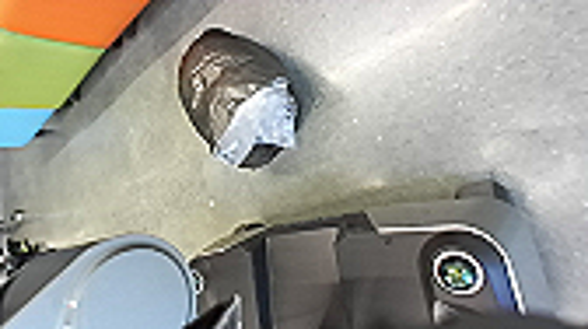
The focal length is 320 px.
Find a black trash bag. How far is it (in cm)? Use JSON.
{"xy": [236, 92], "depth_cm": 67.7}
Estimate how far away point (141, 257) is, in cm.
29.2
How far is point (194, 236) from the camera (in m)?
1.143
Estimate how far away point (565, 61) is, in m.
0.527
